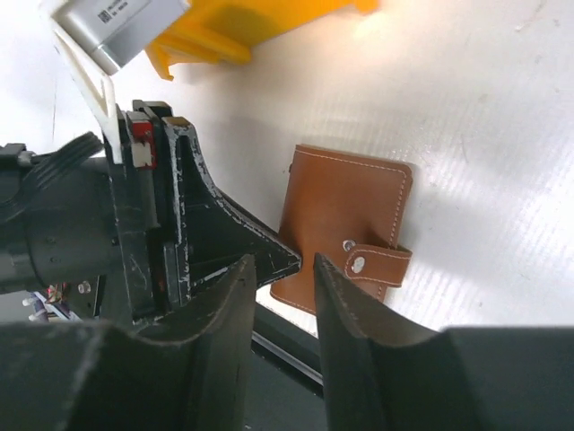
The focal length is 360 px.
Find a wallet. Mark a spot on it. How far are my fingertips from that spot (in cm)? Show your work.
Where the fingertips would meet: at (284, 257), depth ~ 14.9 cm
Wallet: at (345, 216), depth ~ 21.5 cm
Ahead = object depth - fingertip depth = 21.5 - 14.9 = 6.6 cm
Right of the fingertips ~ 3.6 cm
Down from the fingertips ~ -1.6 cm
Straight-line distance = sqrt(ahead**2 + right**2 + down**2) = sqrt(6.6**2 + 3.6**2 + (-1.6)**2) = 7.7 cm
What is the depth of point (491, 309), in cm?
19.0
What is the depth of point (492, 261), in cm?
18.6
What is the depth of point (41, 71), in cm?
37.1
